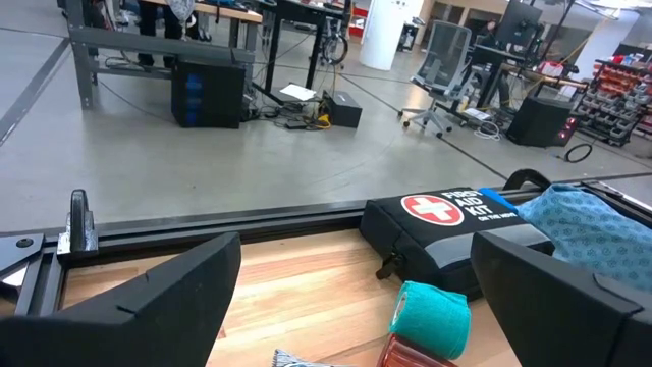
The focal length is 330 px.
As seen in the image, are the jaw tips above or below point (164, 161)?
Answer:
Below.
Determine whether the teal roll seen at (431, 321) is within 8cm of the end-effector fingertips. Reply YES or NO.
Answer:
NO.
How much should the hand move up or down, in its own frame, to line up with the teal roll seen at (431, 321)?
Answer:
Down by 12.7cm.
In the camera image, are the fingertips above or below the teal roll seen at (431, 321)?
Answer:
Above.
